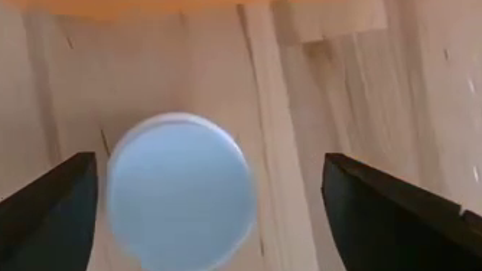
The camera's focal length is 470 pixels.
[request] In the gripper's own frame, what's the up/down move from the current aim to the white-capped pill bottle? Give it in centimetres. Number only. Use signs: + is up.
[reply] -0.6
[request] How far left or right of the fingertips is the white-capped pill bottle? Give it in centimetres. Number only. Count right as positive.
[reply] -0.8
